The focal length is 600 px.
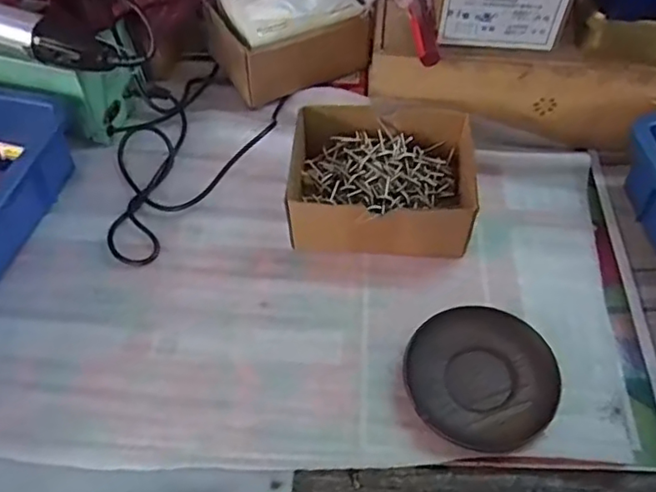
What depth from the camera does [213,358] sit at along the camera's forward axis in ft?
1.576

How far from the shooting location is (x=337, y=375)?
1.544 ft

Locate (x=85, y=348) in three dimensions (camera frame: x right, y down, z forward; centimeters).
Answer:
(-19.4, 8.2, 48.6)

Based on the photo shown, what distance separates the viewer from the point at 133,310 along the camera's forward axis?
1.663ft

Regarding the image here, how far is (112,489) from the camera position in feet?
1.369

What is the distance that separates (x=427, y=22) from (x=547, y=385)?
0.335 meters

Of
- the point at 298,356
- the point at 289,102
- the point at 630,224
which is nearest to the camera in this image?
the point at 298,356

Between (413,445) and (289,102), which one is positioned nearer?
(413,445)

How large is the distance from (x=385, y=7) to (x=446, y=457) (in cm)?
41.3

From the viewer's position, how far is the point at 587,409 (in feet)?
1.455

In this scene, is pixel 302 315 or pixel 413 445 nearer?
pixel 413 445

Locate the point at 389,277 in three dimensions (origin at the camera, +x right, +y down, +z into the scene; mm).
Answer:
(54, 28, 525)

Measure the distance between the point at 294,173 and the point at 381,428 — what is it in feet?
0.747

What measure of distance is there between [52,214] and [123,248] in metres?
0.082

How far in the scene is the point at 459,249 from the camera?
0.519m

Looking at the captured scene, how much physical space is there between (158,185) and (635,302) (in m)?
0.441

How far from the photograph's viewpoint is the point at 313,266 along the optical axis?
0.531 metres

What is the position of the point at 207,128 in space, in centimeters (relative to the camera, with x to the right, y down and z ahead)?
(-12.1, -11.8, 60.5)

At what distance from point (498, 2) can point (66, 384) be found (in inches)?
18.33

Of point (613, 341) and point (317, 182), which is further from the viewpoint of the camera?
point (317, 182)

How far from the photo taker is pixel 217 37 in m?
0.625

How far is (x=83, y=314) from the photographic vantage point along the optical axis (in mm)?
503

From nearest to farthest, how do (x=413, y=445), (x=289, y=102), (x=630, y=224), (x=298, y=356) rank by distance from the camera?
1. (x=413, y=445)
2. (x=298, y=356)
3. (x=630, y=224)
4. (x=289, y=102)
